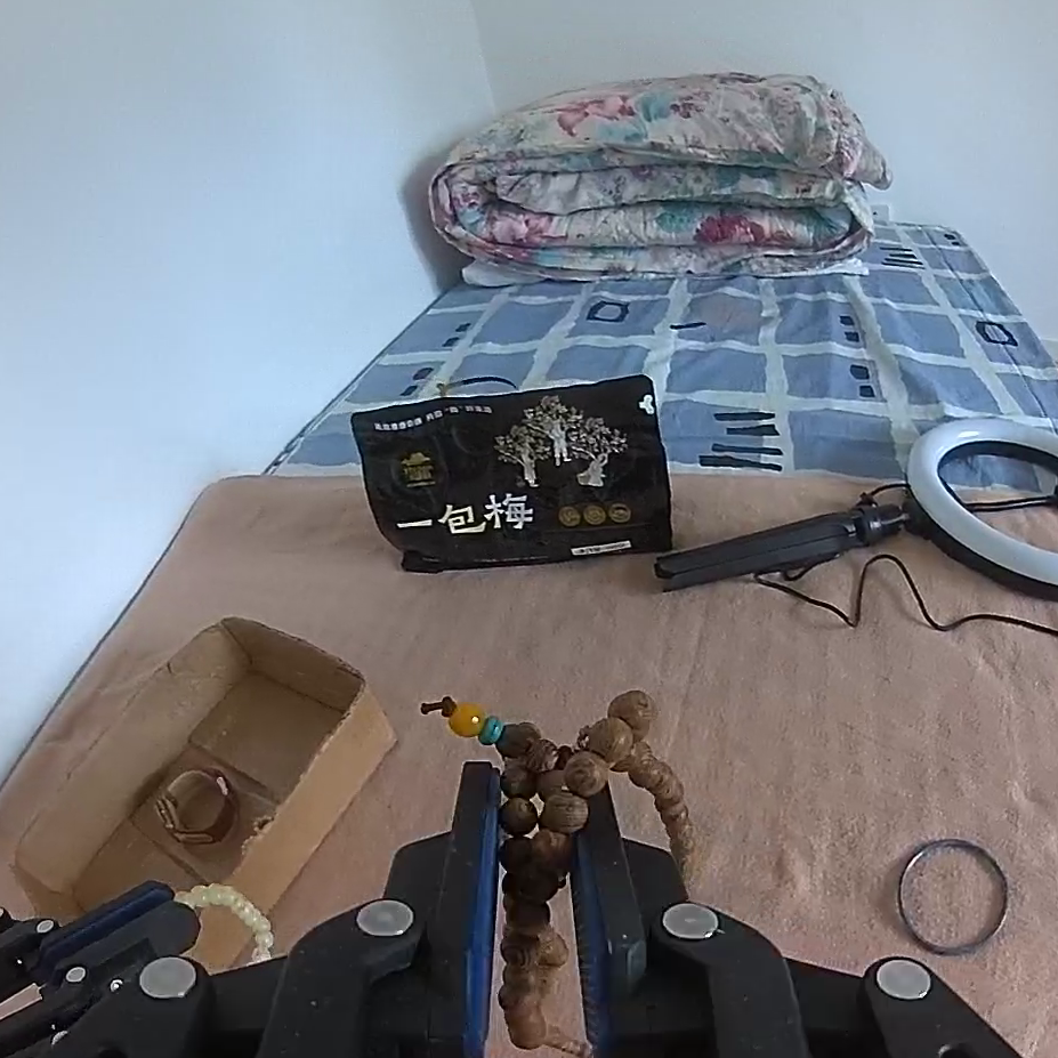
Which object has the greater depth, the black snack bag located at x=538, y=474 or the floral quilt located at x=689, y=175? The floral quilt
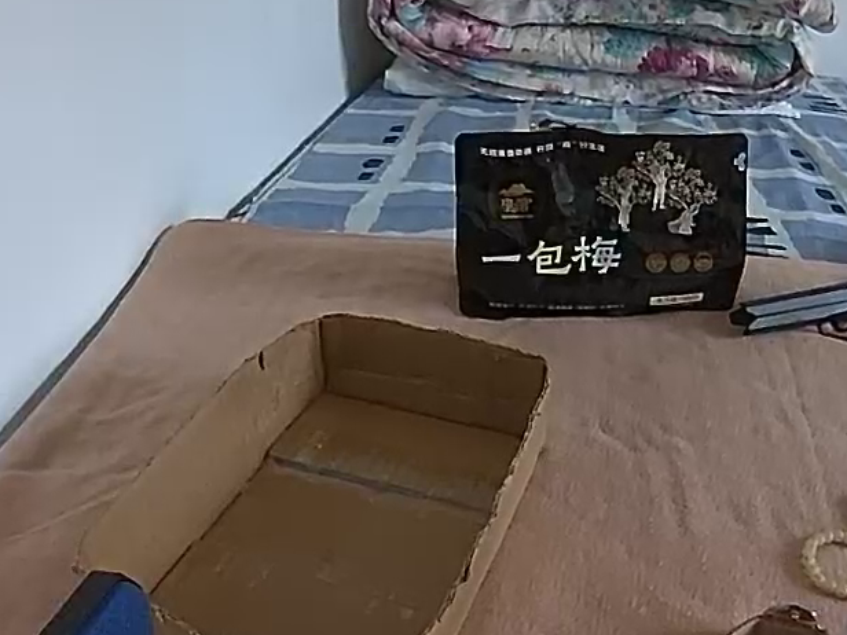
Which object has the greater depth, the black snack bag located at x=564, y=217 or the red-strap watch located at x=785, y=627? The black snack bag
